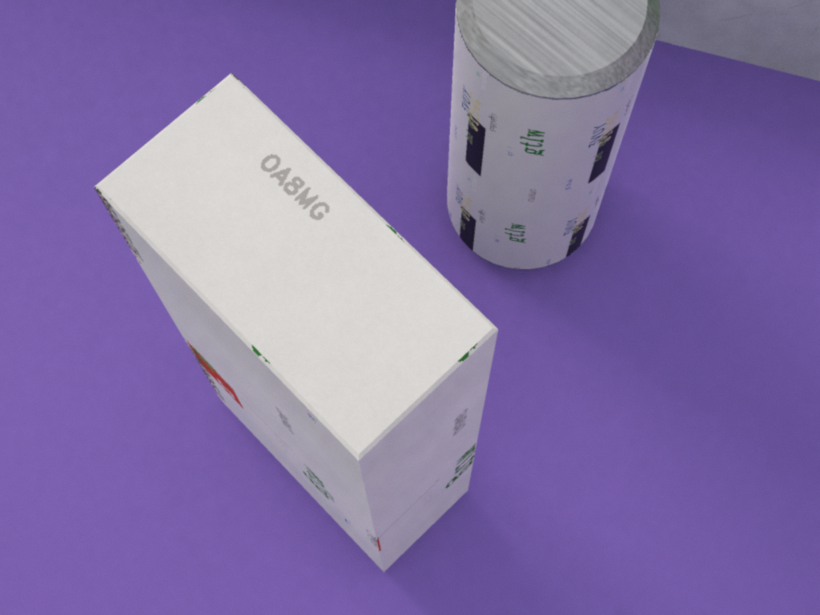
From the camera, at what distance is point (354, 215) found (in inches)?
10.36

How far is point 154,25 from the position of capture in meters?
0.481

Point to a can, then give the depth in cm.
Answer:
(540, 119), 33.7 cm

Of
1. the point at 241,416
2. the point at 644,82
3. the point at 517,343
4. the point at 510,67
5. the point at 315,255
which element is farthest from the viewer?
the point at 644,82

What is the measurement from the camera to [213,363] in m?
0.349

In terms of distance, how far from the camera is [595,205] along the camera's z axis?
416 millimetres

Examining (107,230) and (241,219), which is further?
(107,230)

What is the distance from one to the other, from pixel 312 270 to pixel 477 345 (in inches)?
1.45

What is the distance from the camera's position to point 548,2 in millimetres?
329

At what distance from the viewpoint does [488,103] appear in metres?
0.342

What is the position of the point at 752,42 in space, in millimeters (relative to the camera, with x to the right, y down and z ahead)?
(123, -95, 461)

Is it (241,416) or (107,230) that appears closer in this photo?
(241,416)

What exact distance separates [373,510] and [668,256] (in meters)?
0.187

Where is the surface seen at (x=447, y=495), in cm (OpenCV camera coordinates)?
(1.1, 5.7, 39.2)

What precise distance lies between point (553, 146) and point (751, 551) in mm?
157

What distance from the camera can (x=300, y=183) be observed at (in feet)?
0.872

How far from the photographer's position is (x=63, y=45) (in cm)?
47.9

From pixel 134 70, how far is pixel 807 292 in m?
0.256
